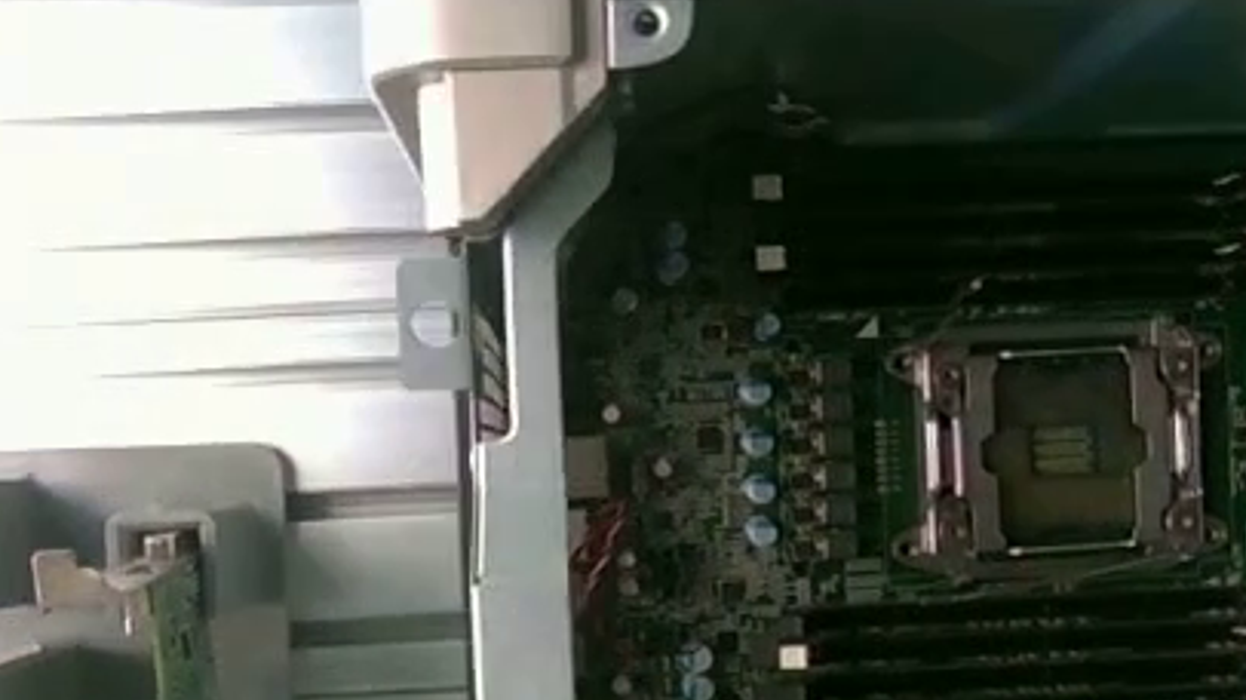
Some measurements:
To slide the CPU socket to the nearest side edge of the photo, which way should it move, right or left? right
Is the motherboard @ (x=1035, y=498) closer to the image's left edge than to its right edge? no
